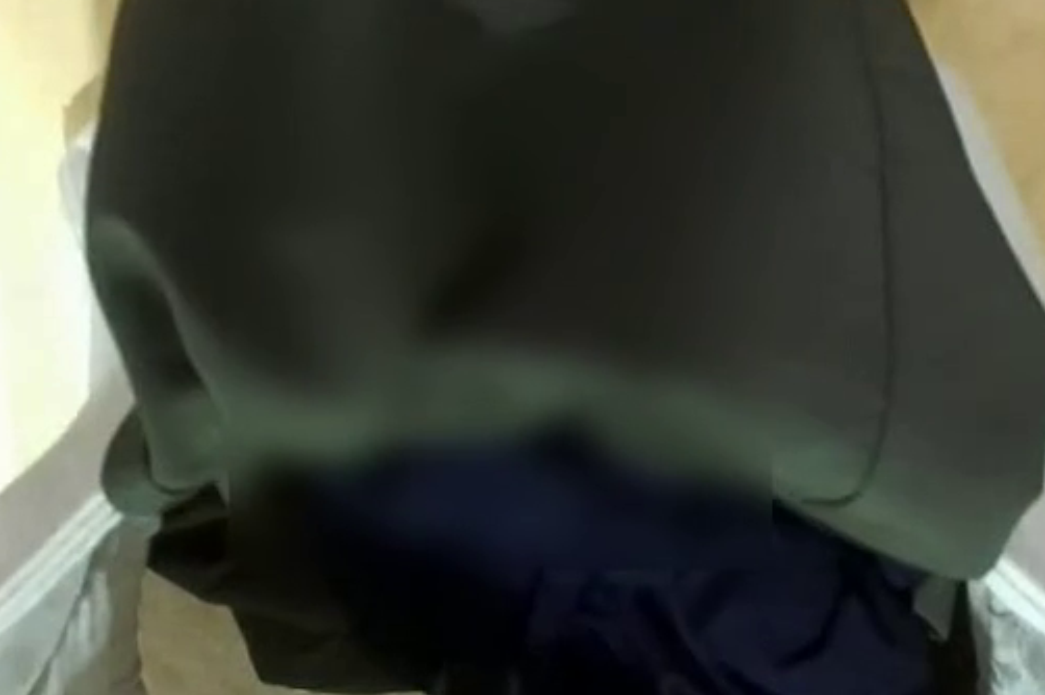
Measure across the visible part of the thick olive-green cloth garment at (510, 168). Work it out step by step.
True span ≈ 14.4 cm
Edges: (97, 136), (990, 207)
Apparent span = sqrt((990 - 97)^2 + (207 - 136)^2) = 896 px
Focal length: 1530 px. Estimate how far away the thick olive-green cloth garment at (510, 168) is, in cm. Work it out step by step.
Depth = focal length * true span / apparent span = 1530 * 14.4 / 896 = 24.6 cm
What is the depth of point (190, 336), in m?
0.22
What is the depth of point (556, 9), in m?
0.24
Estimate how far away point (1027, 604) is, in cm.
25.2
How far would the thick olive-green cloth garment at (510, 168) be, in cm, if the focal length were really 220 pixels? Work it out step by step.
Depth = focal length * true span / apparent span = 220 * 14.4 / 896 = 3.5 cm
